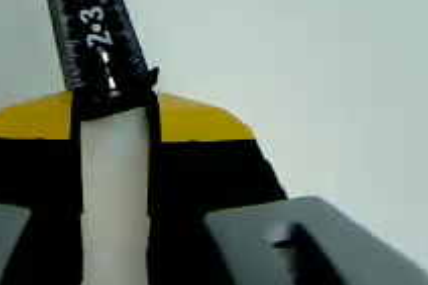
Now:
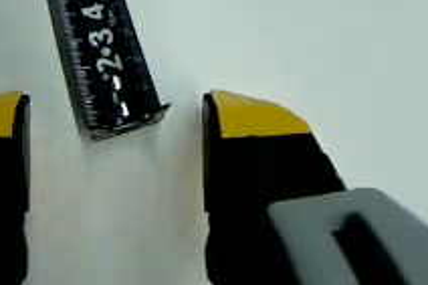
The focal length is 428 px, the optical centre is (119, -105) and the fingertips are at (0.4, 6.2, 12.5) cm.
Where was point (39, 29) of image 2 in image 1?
[37, 11]
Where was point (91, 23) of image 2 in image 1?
[83, 1]
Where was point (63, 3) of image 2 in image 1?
out of view
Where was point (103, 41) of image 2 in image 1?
[94, 18]
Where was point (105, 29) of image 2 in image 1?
[96, 7]
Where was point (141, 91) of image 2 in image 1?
[131, 64]
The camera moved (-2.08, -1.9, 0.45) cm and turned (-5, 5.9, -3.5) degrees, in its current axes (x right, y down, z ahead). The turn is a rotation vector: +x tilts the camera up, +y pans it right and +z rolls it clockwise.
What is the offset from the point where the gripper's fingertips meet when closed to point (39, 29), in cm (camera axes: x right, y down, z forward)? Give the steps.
Match in image 1: (37, 11)
Lens distortion: small
Corrected for the turn = (37, 11) rotated by (5, -5.9, 3.5) degrees = (-14, -32)
Disparity in y = -32 - 29 = -61 px
Pixels from centre = -32 - (-105) = 73 px
Depth = (focal length * move down - pixels from centre * move ahead) / disparity = (428 * (-1.9) - 73 * 0.45) / (-61) = (-813.2 - 32.85) / (-61) = -846.05 / (-61) = 13.9 cm
Right of the camera ~ -2.7 cm
Down from the camera ~ 4.6 cm
Offset = (right, down, depth) - fingertips = (-2.7, 4.6, 13.9) - (0.4, 6.2, 12.5) = (-3.1, -1.6, 1.4) cm
Between the fingers? maybe
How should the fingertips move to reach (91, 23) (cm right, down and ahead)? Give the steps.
Match in image 1: (83, 1)
Lens distortion: small
Corrected for the turn = (83, 1) rotated by (5, -5.9, 3.5) degrees = (34, -40)
Disparity in y = -40 - 23 = -63 px
Pixels from centre = -40 - (-105) = 65 px
Depth = (focal length * move down - pixels from centre * move ahead) / disparity = (428 * (-1.9) - 65 * 0.45) / (-63) = (-813.2 - 29.25) / (-63) = -842.45 / (-63) = 13.4 cm
Right of the camera = (x - centre x) * depth / focal length = (91 - 119) * 13.4 / 428 = -0.9 cm
Down from the camera = (y - centre y) * depth / focal length = (23 - (-105)) * 13.4 / 428 = 4.0 cm
Offset = (right, down, depth) - fingertips = (-0.9, 4.0, 13.4) - (0.4, 6.2, 12.5) = (-1.3, -2.2, 0.9) cm
Between the fingers? no
